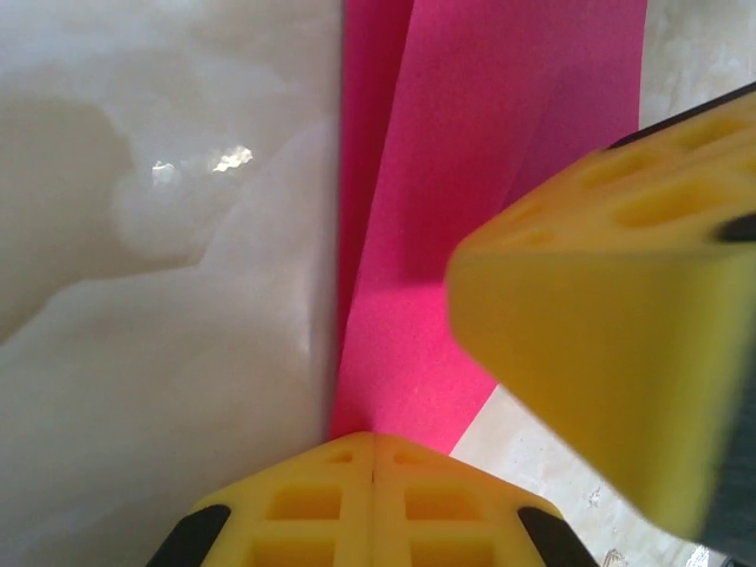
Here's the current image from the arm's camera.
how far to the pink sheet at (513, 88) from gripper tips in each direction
Relative to the gripper's fingertips, the pink sheet at (513, 88) is positioned 1.2 inches right, 2.6 inches up and 1.6 inches forward.
